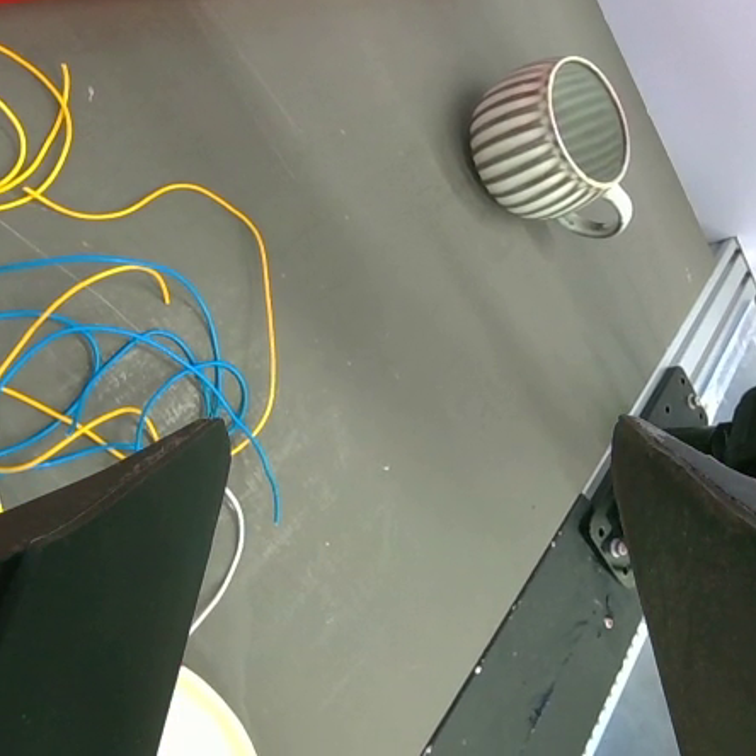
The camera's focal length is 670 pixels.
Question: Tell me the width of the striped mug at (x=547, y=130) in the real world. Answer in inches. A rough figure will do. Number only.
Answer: 4

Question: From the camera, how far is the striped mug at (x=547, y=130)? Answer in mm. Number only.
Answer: 400

